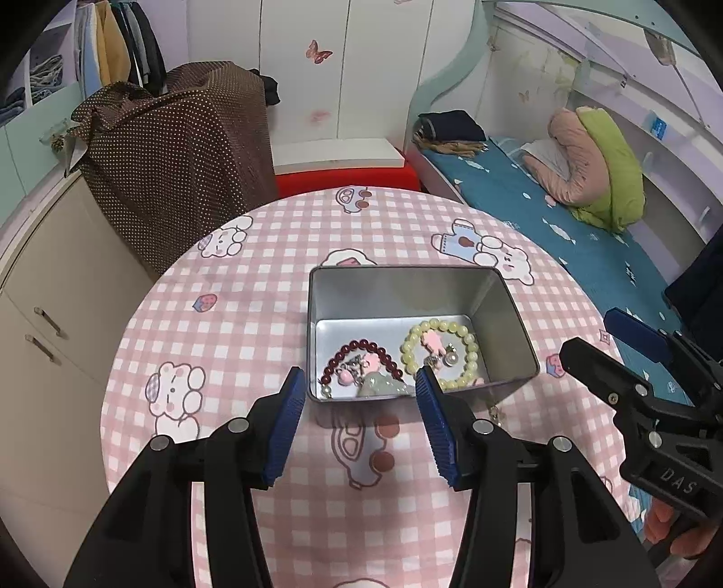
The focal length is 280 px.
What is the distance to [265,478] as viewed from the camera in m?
0.062

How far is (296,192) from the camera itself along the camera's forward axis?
1.156m

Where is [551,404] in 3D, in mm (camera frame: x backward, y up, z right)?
(-203, -93, 174)

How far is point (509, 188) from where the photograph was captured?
3.470ft

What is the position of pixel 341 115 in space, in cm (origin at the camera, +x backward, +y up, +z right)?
(-122.0, 97.9, -11.4)

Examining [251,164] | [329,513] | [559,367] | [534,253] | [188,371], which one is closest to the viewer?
[329,513]

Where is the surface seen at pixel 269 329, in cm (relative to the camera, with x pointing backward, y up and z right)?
(-23.6, -2.3, -8.2)

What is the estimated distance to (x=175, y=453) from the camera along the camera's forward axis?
2.44 inches

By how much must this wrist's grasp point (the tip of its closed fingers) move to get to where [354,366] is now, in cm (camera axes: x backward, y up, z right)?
(-8.7, -1.5, -0.7)

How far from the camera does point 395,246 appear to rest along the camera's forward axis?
311 mm

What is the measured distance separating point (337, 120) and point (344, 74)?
0.874 ft

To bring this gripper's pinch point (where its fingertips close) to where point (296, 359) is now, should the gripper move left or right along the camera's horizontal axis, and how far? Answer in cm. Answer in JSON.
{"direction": "left", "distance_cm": 5.4}

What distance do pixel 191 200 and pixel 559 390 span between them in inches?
33.77

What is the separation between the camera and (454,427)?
0.079 metres

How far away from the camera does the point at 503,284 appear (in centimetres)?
19.4

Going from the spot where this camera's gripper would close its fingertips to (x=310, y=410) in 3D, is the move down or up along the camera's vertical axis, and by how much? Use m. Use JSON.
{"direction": "down", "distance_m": 0.045}

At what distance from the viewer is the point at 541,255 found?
0.331 meters

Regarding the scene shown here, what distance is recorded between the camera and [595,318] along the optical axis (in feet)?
0.882

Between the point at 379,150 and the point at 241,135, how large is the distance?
0.769 m

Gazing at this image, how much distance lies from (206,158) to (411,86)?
3.820ft

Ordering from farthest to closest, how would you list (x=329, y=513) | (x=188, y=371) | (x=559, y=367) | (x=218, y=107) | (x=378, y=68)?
(x=378, y=68) → (x=218, y=107) → (x=559, y=367) → (x=188, y=371) → (x=329, y=513)

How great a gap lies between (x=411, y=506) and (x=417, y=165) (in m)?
1.463

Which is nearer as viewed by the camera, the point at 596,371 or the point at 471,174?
the point at 596,371

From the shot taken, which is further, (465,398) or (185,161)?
(185,161)

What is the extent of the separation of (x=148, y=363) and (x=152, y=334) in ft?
0.111

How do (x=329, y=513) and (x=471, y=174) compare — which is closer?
(x=329, y=513)

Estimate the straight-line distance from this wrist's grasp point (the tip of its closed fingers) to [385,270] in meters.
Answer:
0.089
